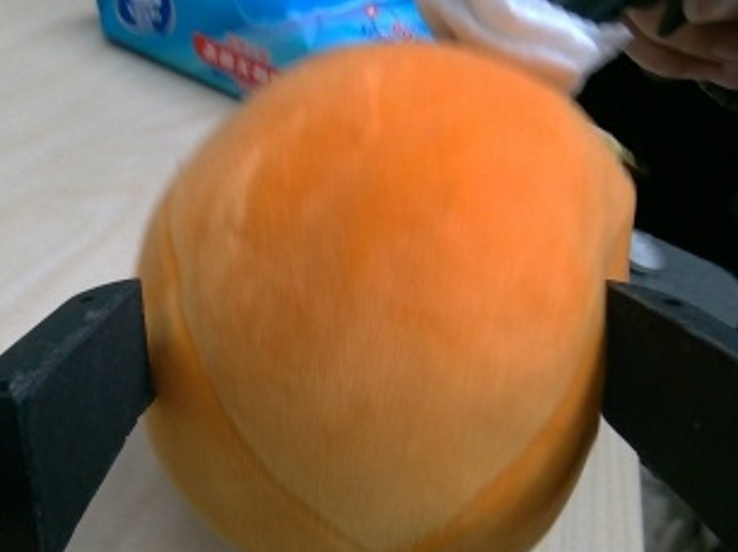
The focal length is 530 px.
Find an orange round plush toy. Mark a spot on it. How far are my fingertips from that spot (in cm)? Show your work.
Where the fingertips would meet: pixel (365, 305), depth ≈ 11.4 cm
Orange round plush toy: pixel (387, 249), depth ≈ 7.7 cm
Forward = object depth - fingertip depth = 7.7 - 11.4 = -3.7 cm
Right of the fingertips ≈ 0.0 cm
Down from the fingertips ≈ -1.1 cm
Distance = sqrt(forward^2 + right^2 + down^2) = sqrt((-3.7)^2 + 0.0^2 + (-1.1)^2) = 3.9 cm
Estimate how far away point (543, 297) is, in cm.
7.9
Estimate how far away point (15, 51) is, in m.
0.27
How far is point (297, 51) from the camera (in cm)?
26.2
